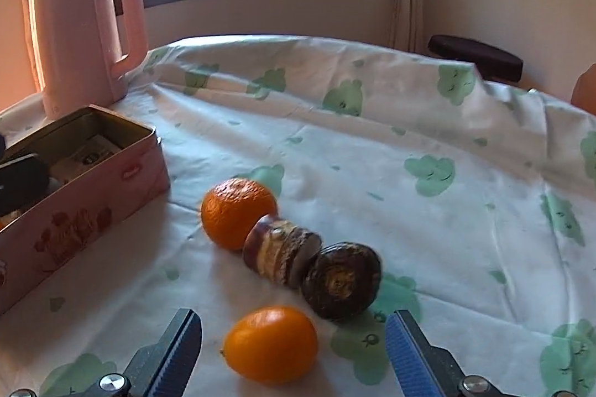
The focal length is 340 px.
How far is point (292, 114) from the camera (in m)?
0.34
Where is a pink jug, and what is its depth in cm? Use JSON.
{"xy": [83, 66], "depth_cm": 35.7}
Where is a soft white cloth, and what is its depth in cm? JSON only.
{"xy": [513, 215], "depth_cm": 22.0}
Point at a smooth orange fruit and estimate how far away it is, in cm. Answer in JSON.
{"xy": [270, 345], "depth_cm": 13.0}
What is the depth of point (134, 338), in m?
0.16
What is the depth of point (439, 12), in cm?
189.6
